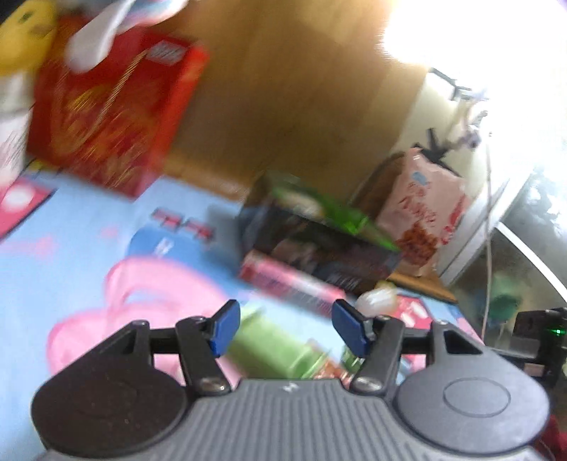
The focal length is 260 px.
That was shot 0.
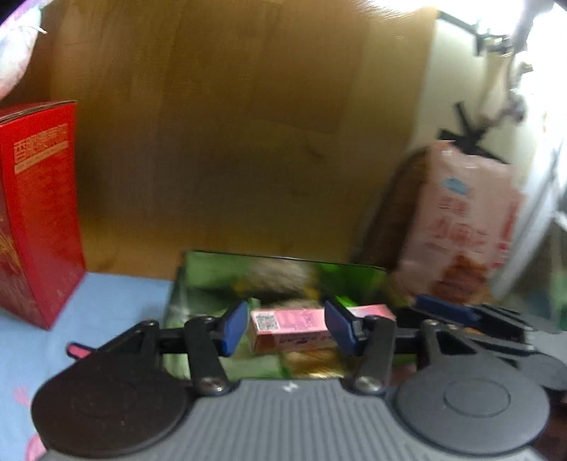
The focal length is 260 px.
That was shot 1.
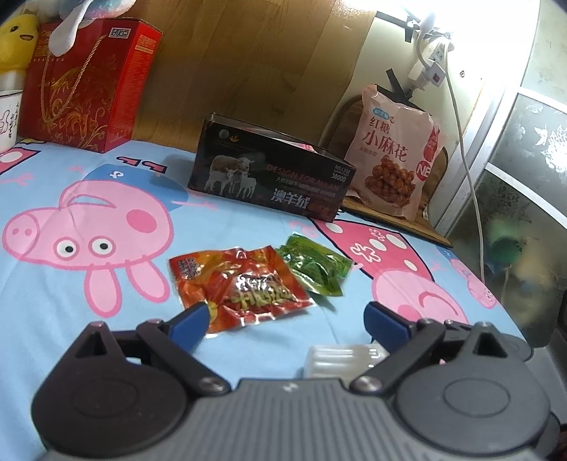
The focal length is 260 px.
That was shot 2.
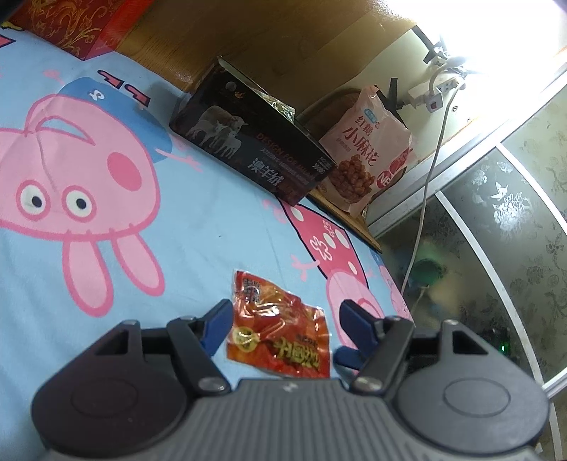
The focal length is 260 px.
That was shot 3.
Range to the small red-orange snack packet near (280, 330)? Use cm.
Depth: 16.4 cm.
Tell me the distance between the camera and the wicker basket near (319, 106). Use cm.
I'd say 47.2 cm.
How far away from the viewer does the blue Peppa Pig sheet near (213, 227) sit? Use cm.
Roughly 19.8 cm from the viewpoint.
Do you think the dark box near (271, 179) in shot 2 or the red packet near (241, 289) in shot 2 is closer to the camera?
The red packet is closer.
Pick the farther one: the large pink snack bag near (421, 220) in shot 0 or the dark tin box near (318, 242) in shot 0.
The large pink snack bag is deeper.
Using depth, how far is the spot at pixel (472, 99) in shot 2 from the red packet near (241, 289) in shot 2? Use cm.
Around 78.1 cm, point to point.
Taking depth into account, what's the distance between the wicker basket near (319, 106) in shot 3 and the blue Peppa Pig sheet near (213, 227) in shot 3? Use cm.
I get 39.4 cm.
